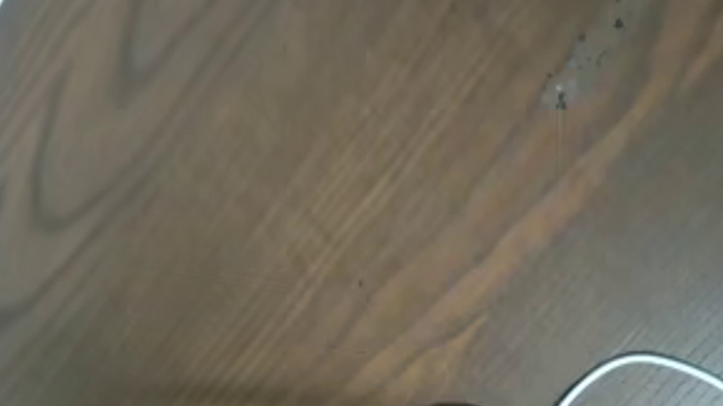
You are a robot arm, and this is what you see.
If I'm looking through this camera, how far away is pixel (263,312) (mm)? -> 453 mm or so.
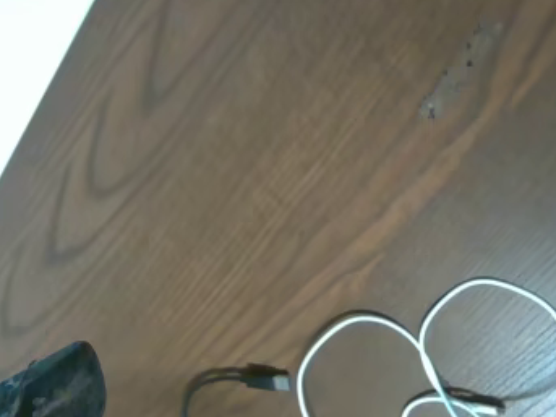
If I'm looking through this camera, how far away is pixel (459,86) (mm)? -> 358 mm or so.
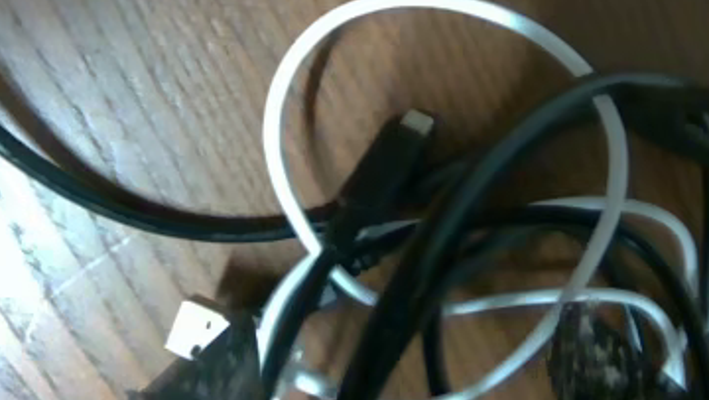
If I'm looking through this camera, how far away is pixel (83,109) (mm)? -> 133 mm or so.
